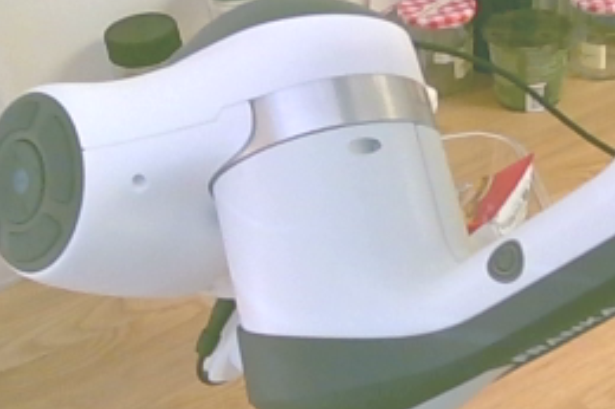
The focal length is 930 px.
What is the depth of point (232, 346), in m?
0.519
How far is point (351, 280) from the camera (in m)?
0.331
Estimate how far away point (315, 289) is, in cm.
33.3
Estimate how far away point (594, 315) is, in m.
0.300
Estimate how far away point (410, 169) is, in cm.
35.1
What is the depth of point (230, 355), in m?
0.521
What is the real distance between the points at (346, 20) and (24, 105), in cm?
13.0
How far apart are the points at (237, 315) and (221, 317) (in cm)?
1.3
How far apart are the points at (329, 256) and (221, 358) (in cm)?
21.6
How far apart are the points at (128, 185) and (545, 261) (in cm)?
15.8
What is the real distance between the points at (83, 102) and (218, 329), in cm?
19.2
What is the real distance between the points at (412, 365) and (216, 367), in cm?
23.8
